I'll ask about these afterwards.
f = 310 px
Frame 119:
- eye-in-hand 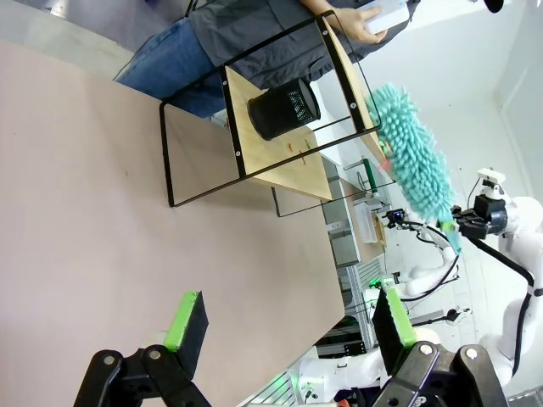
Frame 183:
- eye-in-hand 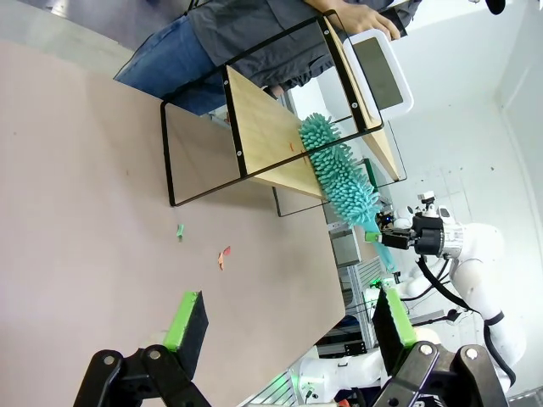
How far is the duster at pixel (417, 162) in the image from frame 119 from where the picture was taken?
47.5 centimetres, roughly.
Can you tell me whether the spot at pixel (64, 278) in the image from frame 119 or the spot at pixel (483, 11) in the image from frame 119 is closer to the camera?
The spot at pixel (64, 278) in the image from frame 119, by the look of it.
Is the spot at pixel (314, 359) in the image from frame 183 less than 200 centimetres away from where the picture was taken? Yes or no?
Yes.
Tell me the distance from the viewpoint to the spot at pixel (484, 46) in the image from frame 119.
I'd estimate 246.0 centimetres.
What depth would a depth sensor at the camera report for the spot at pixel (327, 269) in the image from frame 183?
I'd say 115.8 centimetres.
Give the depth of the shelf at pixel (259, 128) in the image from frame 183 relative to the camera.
About 52.0 centimetres from the camera.
